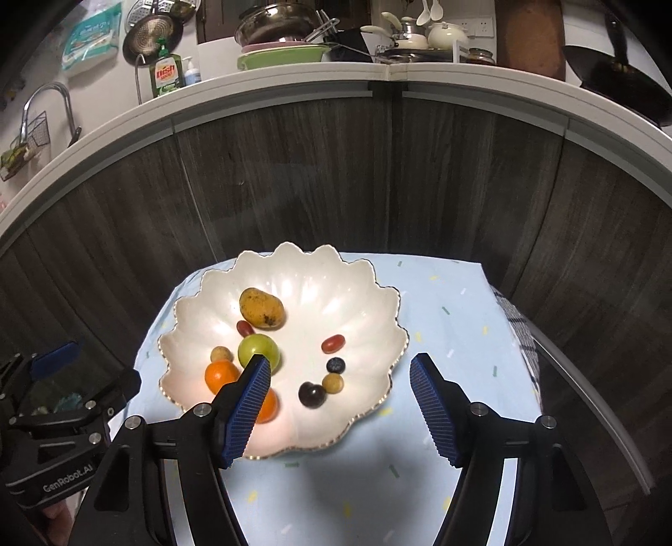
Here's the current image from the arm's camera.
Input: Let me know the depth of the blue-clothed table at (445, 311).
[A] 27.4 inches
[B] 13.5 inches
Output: [B]
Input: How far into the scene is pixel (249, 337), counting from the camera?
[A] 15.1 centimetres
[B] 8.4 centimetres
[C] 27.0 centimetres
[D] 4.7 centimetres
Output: [C]
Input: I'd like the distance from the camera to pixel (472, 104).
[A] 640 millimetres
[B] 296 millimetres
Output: [B]
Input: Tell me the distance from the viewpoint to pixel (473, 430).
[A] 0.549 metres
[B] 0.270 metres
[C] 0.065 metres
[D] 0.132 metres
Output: [C]
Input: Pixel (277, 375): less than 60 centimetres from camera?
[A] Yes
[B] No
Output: [A]
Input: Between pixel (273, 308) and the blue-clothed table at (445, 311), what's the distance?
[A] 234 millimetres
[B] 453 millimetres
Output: [A]
